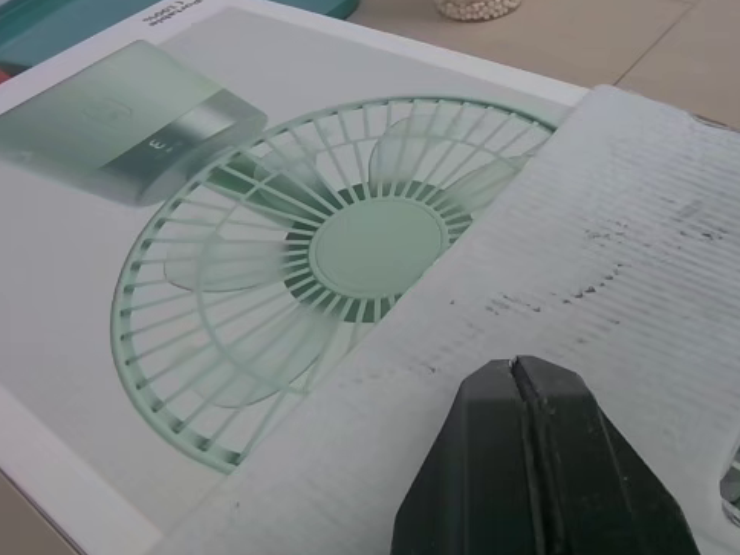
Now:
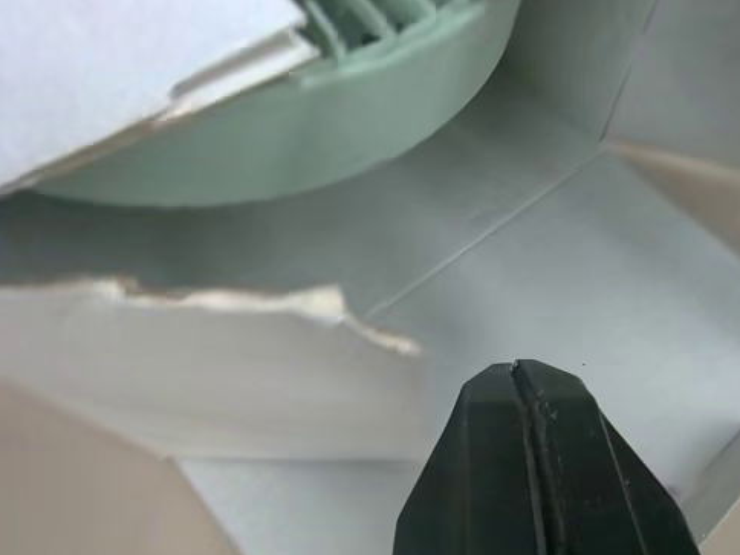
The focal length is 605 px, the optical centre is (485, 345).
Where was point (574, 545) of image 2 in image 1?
on the gripper
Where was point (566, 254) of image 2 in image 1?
out of view
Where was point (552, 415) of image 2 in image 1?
on the gripper
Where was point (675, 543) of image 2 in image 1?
on the gripper
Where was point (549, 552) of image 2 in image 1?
on the gripper
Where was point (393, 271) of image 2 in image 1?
out of view
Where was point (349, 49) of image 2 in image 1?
out of view
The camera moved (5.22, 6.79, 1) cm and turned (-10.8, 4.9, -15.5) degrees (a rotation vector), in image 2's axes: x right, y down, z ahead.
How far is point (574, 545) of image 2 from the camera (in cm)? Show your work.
In image 1: it moves with the camera, so can't triangulate
Depth ≈ 5.8 cm
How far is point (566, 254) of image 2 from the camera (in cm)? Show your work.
In image 1: out of view, so can't triangulate
Depth ≈ 17.6 cm
